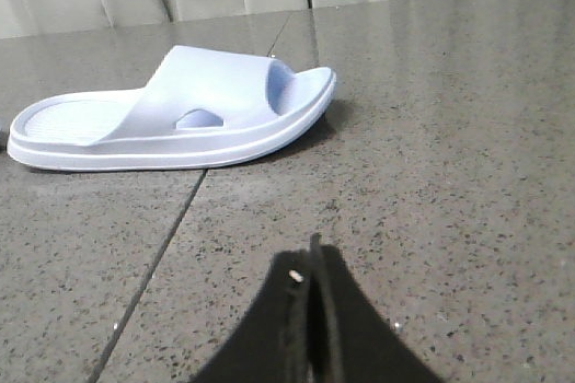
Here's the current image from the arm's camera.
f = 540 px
the slipper at pixel (211, 107) distance from lens - 349 mm
the slipper at pixel (211, 107) span - 229 mm
